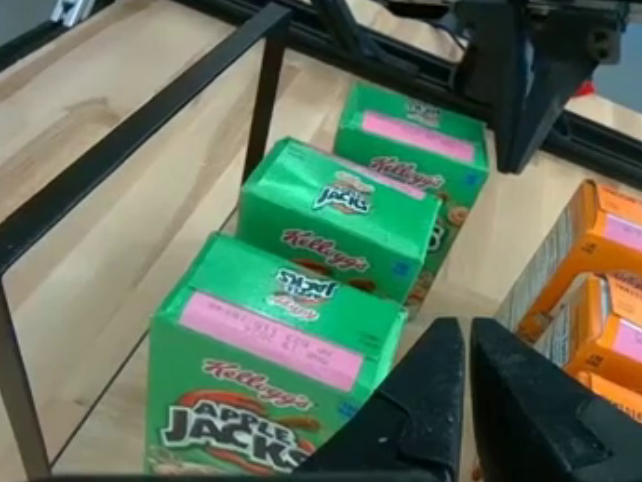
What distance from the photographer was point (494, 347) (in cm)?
8.8

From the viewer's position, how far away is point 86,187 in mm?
191

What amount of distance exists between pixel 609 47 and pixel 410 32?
484mm

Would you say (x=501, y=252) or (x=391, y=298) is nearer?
(x=391, y=298)

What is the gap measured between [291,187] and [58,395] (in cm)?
19.0

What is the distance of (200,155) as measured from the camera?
492mm

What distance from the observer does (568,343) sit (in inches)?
9.12

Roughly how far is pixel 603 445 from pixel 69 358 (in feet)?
1.109

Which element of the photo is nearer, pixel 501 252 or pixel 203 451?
pixel 203 451

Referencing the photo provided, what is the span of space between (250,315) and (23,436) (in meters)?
0.107

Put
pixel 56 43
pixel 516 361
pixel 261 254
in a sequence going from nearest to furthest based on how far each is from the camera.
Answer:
pixel 516 361 < pixel 261 254 < pixel 56 43

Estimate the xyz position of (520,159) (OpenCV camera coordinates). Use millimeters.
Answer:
(93, -38, 273)

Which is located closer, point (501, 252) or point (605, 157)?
point (501, 252)

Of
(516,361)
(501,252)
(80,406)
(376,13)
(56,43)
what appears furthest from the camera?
(376,13)

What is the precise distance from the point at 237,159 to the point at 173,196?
6.7 centimetres

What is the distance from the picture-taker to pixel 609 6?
25.0 centimetres

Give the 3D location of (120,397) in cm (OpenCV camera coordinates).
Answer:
(-10.5, 8.3, 34.1)

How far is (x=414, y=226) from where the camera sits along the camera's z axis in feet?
0.769

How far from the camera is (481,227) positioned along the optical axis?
504 millimetres

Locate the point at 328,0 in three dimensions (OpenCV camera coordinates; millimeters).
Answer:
(10, -236, 603)

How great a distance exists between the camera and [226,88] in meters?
0.562

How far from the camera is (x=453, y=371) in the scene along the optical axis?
80 mm

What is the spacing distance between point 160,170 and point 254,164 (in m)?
0.114
